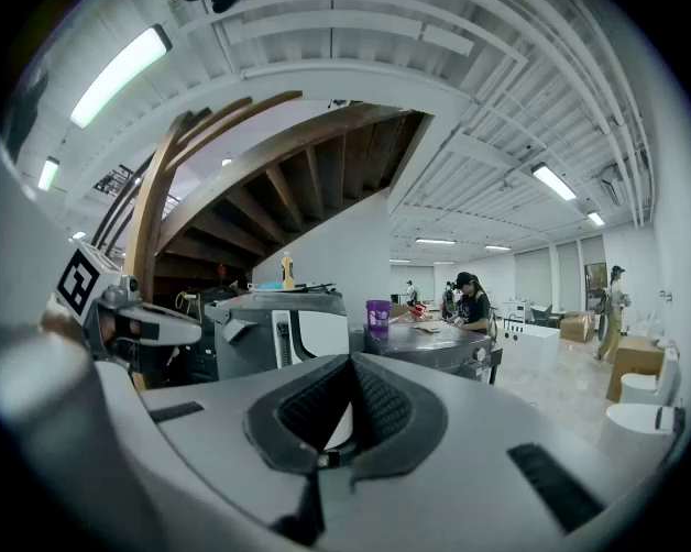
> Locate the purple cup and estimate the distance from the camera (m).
(376, 316), 1.00 meters
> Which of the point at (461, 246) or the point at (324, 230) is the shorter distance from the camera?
the point at (324, 230)
